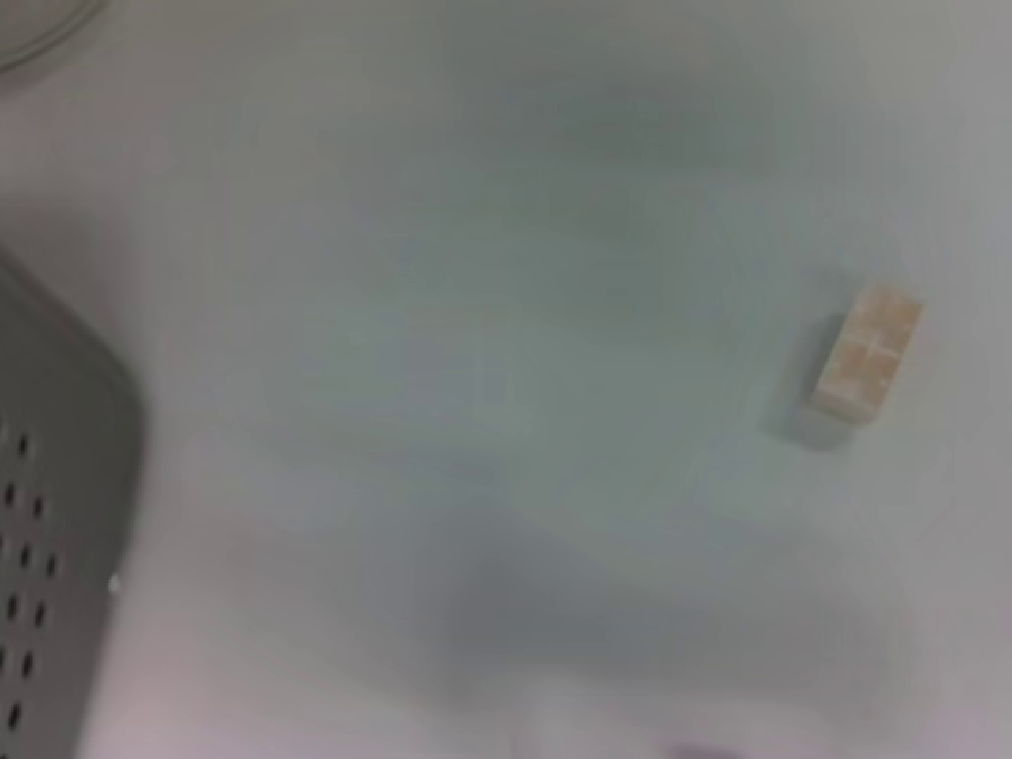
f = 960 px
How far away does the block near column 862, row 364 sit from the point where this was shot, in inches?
9.0 inches
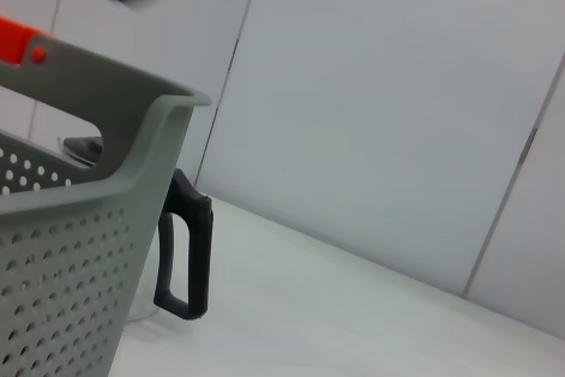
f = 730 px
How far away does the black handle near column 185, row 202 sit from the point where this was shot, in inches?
20.3 inches
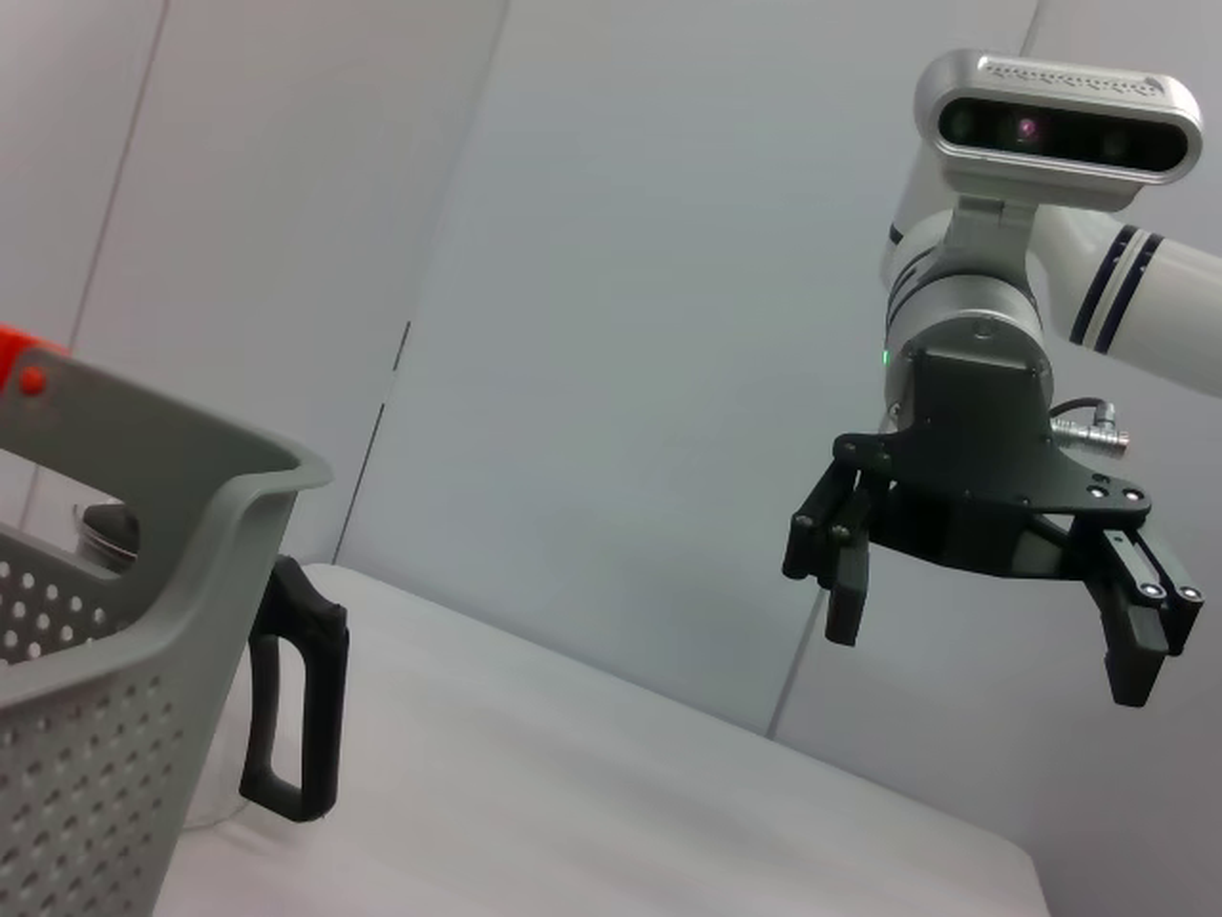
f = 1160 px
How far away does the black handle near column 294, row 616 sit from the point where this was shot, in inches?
19.1 inches
